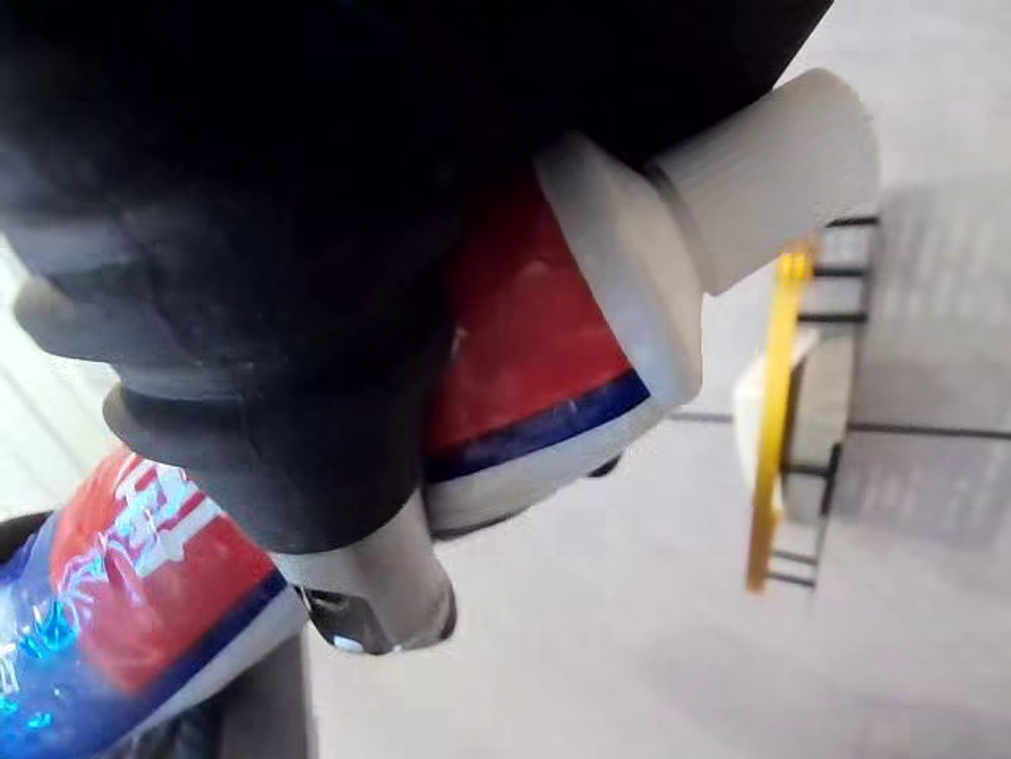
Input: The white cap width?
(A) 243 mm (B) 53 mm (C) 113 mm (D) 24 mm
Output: D
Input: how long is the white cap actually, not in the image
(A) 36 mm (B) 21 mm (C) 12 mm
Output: A
